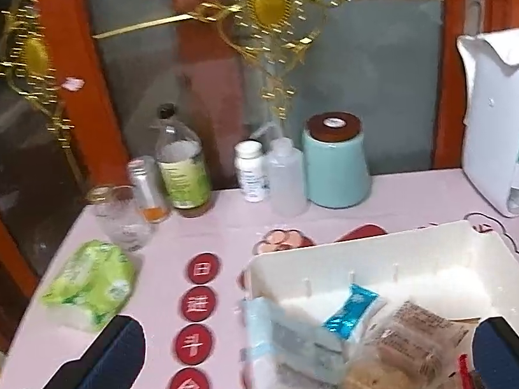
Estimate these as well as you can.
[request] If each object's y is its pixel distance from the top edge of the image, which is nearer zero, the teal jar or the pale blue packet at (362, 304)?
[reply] The teal jar.
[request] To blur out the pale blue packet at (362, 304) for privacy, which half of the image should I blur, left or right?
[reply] Right.
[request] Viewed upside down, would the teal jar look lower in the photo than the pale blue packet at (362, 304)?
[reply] Yes.
